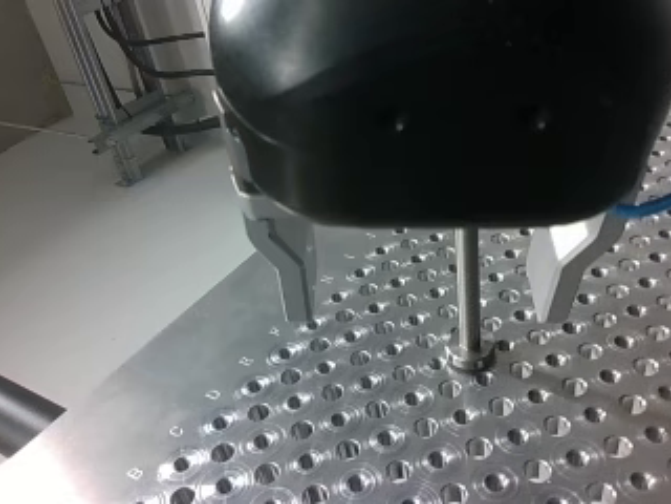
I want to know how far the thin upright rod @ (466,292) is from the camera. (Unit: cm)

22.7 centimeters from the camera.

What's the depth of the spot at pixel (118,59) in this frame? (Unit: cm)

It's about 198.6 centimeters away.

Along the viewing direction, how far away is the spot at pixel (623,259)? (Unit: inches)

That's 11.1 inches.

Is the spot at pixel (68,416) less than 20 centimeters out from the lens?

no

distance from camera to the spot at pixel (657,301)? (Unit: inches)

Its depth is about 10.2 inches.

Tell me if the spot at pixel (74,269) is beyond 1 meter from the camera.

yes

